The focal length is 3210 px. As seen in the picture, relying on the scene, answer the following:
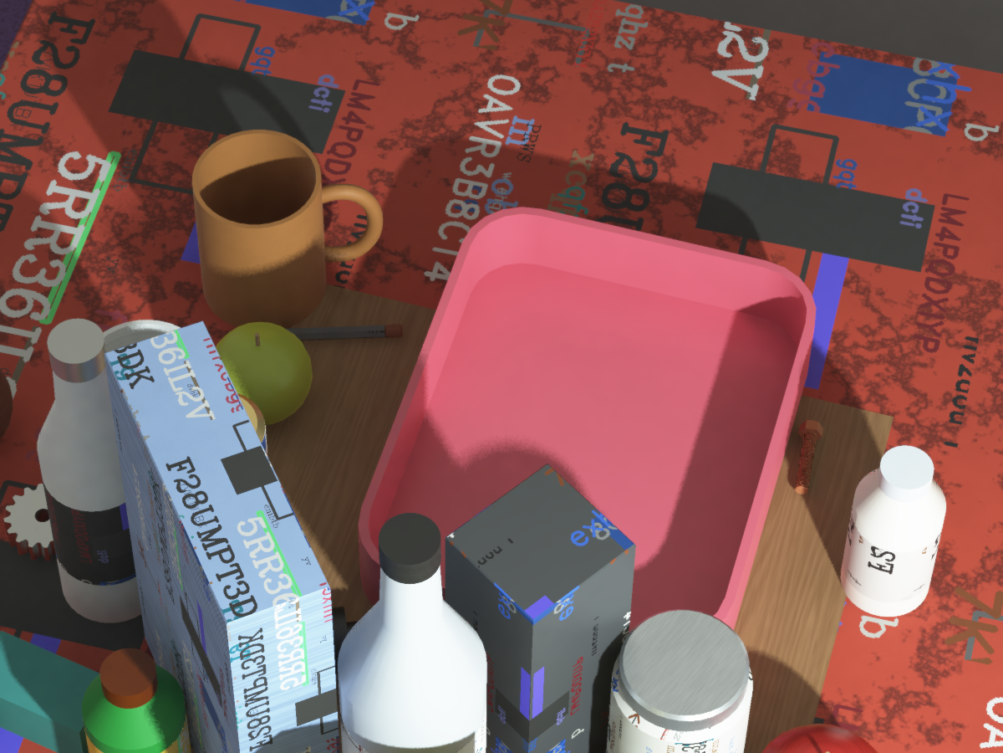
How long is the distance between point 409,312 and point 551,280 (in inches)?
3.62

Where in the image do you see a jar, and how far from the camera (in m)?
(680, 687), 1.696 m

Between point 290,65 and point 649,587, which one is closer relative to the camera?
point 649,587

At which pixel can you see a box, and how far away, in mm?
(544, 612), 1635 mm

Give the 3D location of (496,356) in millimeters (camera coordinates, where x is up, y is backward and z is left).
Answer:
(12, -1978, 3)

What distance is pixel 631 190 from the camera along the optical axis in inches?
81.26

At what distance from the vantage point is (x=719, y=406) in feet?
6.424

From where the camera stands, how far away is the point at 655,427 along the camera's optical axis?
1948 mm

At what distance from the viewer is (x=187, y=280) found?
2.016 meters

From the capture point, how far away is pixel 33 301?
2004mm

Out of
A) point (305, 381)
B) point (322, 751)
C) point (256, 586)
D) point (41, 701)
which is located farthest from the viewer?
point (305, 381)

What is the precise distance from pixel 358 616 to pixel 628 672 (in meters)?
0.225

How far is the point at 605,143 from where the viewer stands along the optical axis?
6.848 ft

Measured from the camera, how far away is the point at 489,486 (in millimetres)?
1921

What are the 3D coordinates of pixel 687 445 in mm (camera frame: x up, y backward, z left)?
(-42, -1940, -112)

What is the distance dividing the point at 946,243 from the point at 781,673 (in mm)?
342

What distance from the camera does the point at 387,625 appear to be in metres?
1.582

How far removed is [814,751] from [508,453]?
0.303 metres

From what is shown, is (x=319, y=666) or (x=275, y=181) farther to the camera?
(x=275, y=181)
